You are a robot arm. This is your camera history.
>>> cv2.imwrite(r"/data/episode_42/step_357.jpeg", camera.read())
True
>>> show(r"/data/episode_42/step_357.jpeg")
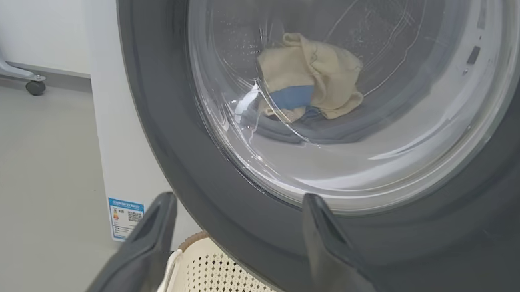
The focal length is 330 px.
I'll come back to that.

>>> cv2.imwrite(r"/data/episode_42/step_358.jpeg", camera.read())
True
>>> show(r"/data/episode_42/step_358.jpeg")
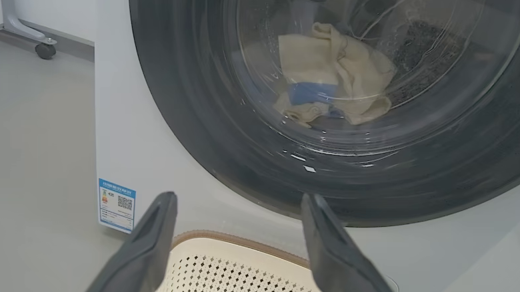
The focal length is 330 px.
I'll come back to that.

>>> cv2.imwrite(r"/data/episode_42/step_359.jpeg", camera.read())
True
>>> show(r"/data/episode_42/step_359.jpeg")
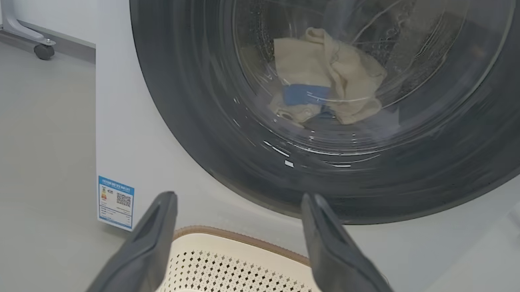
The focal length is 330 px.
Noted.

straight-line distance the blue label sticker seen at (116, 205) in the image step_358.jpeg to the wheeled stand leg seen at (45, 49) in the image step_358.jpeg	906 mm
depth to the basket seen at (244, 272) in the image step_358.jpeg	509 mm
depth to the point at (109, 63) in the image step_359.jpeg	419 mm
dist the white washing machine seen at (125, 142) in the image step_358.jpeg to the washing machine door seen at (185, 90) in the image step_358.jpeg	151 mm
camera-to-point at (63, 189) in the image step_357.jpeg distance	758 mm
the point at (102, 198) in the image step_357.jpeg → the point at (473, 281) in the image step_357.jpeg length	746 mm
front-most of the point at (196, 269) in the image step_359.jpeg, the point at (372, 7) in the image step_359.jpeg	The point at (372, 7) in the image step_359.jpeg
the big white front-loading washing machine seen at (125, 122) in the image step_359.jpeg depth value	466 mm
